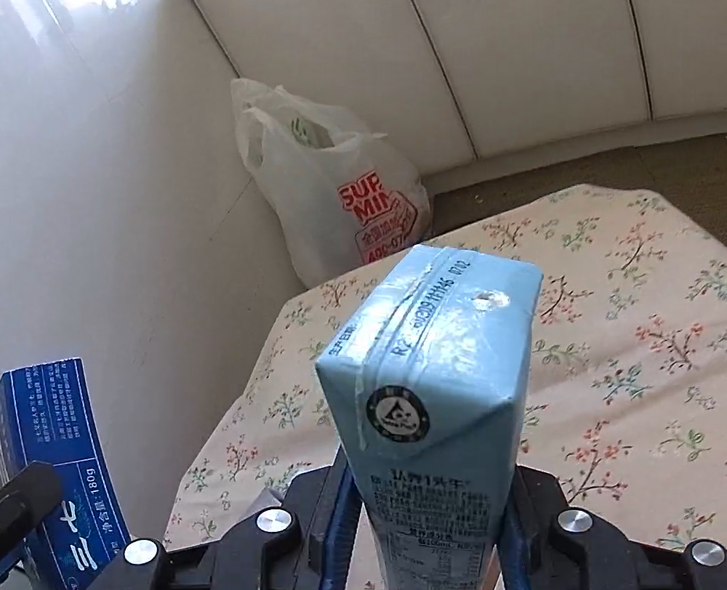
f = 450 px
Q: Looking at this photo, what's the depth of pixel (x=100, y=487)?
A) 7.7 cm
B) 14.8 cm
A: B
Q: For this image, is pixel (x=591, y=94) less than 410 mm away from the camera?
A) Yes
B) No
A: B
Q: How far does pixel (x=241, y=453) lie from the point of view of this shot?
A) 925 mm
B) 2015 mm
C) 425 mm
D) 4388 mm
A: C
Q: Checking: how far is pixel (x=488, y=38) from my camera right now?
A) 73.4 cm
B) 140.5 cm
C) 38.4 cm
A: A
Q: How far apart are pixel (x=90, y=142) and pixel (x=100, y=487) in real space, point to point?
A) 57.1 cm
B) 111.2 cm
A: A
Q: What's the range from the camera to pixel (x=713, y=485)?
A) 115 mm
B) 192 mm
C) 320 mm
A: B
